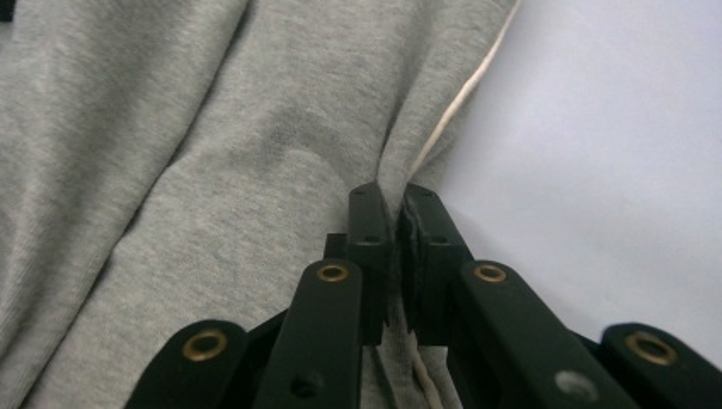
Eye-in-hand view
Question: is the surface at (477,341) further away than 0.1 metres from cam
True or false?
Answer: False.

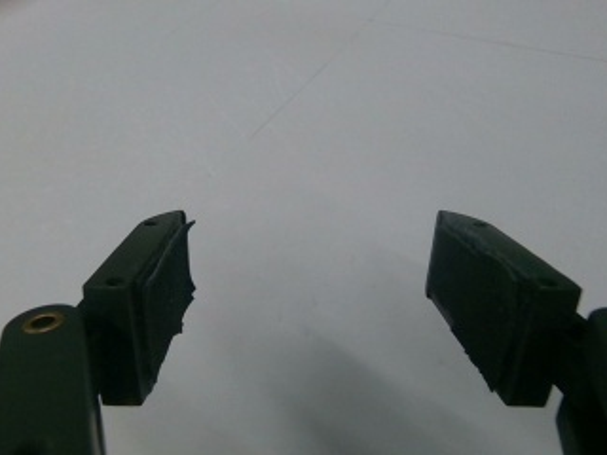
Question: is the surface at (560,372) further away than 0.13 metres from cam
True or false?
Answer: False.

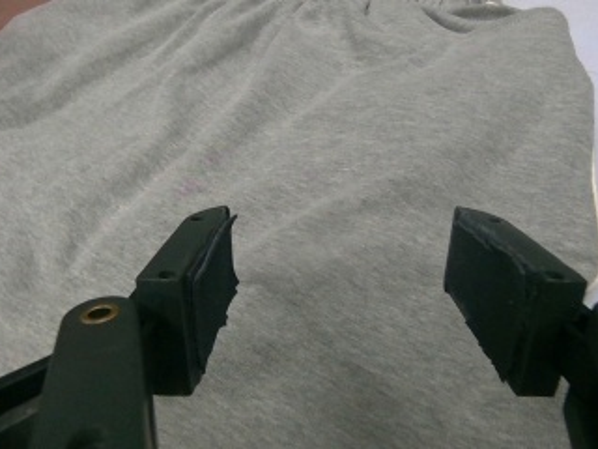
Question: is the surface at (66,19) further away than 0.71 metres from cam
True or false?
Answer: False.

